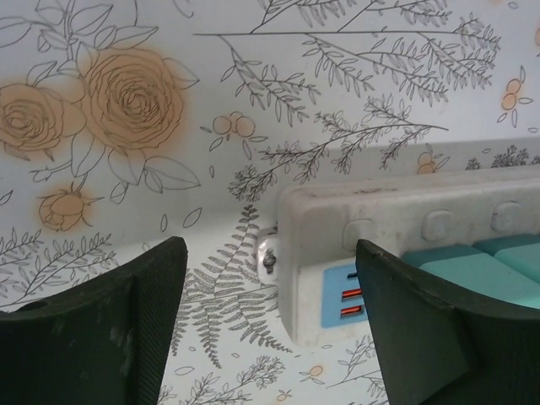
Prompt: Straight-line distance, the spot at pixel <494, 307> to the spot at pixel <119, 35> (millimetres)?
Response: Estimated: 152 millimetres.

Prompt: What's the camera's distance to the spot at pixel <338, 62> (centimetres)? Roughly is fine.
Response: The depth is 15 centimetres.

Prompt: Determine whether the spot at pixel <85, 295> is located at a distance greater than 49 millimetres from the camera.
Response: Yes

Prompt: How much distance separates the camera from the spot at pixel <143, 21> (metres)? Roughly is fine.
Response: Roughly 0.13 metres from the viewpoint.

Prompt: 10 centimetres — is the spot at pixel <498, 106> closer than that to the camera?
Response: No

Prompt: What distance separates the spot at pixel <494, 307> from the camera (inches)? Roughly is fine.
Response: 3 inches or so.

